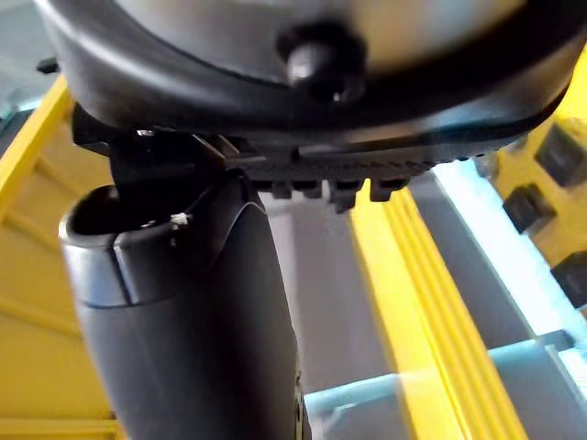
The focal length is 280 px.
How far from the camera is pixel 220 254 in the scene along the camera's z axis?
60mm

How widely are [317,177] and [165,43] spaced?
0.159 feet

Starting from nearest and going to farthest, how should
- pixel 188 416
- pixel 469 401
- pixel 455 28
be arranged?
pixel 455 28
pixel 188 416
pixel 469 401

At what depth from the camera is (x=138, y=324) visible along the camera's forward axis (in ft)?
0.183

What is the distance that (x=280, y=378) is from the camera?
0.266 ft

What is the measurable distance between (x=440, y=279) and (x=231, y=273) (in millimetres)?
249

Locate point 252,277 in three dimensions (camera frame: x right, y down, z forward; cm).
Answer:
(-1.2, 1.4, 7.2)

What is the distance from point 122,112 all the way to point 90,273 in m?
0.032

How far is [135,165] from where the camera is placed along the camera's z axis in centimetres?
6.2

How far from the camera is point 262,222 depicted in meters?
0.082

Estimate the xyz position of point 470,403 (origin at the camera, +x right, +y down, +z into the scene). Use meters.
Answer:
(0.135, 0.142, 0.217)

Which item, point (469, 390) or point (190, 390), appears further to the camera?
point (469, 390)

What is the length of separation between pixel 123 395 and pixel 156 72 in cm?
6.7

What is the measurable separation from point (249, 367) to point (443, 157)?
0.068m

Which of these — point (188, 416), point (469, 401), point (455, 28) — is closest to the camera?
point (455, 28)

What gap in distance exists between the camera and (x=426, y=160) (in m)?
0.066

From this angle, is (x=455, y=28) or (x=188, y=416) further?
(x=188, y=416)

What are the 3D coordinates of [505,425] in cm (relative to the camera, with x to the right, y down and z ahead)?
(15.7, 15.4, 20.7)

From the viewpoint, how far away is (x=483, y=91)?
4.8cm

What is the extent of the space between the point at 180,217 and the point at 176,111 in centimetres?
2.0

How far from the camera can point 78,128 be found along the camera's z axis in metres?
0.065

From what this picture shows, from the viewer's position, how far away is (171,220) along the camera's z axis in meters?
0.054

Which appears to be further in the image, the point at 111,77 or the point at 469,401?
the point at 469,401
